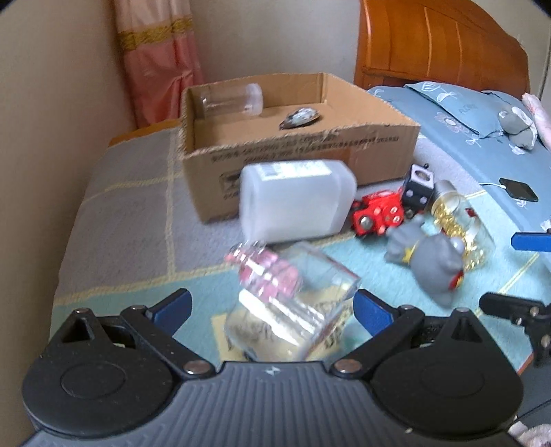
### How far into the scene is the spot at (108, 59), counting from the camera? I need it in inches. Return JSON.
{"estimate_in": 18.0}

### If you measured from the camera, would the spot at (169, 319) or the spot at (377, 364) be closer? Return JSON.
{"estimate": "spot at (377, 364)"}

### Camera-to-spot at (118, 184) range? I need it in inches. Return JSON.
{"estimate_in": 11.5}

### Estimate the true distance between the spot at (377, 364) and the spot at (118, 184). I need it in inches. Return JSON.
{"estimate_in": 13.5}

### Find the distance between the spot at (338, 84) and the camera. I need it in inches. Return JSON.
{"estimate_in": 14.4}

### camera distance: the spot at (284, 214) less than the spot at (438, 223)? Return JSON.
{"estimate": true}

